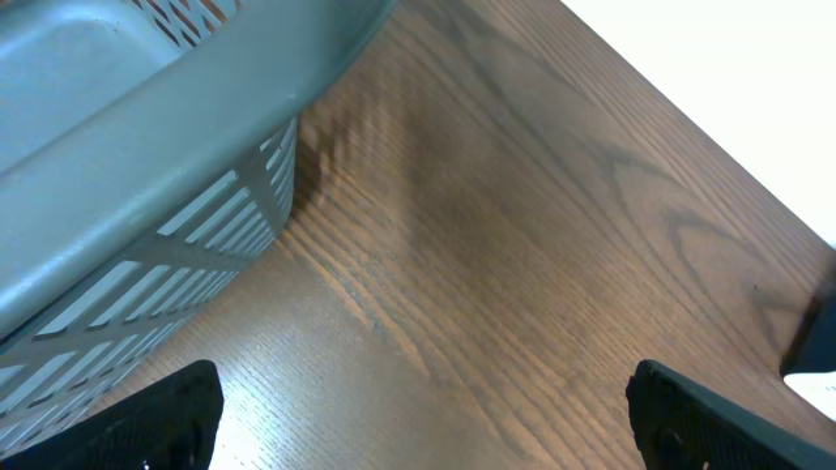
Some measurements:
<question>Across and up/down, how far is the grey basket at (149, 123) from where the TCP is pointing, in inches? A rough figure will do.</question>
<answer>left: 2 / up: 2</answer>
